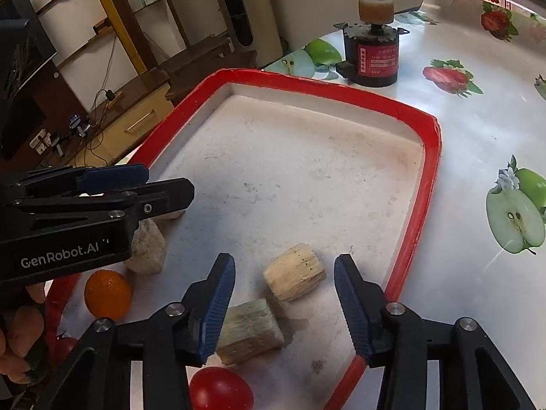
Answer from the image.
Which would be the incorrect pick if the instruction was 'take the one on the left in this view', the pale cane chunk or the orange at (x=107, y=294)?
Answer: the pale cane chunk
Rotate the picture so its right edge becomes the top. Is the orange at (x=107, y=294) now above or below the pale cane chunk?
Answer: below
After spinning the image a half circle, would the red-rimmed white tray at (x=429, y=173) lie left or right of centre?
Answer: left
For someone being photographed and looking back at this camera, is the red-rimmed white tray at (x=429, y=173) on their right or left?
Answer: left
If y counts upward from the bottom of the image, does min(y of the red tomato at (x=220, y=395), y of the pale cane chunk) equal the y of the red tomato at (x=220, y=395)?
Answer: yes
